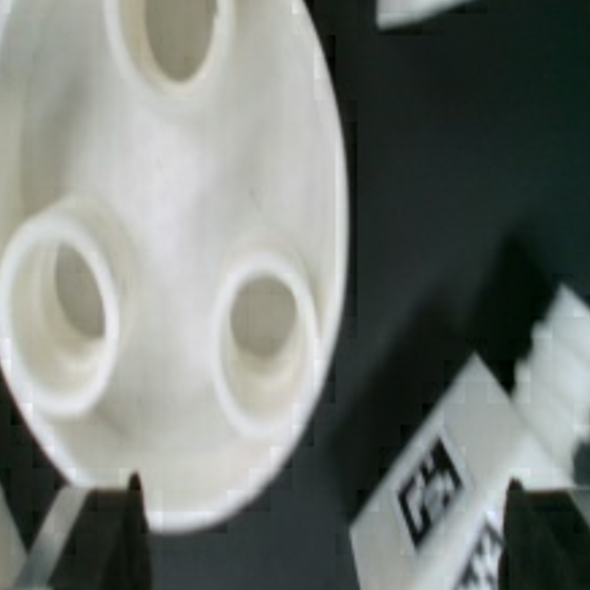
[request] Please tell me the depth of pixel (377, 223) as seen from the camera. Reply in plain English.
[reply] Maybe 15.4 cm.
[request] Say the depth of pixel (147, 171). Reply in plain English.
[reply] Close to 13.9 cm.
[request] distance camera pixel (179, 445)
Reply in plain English.
[reply] 14.5 cm.
[request] From the camera's point of view, is pixel (14, 258) or pixel (285, 353) farther away? Reply in plain English.
[reply] Looks like pixel (285, 353).
[request] Quick one: depth of pixel (407, 539)? Reply in plain English.
[reply] It's 14.8 cm away.
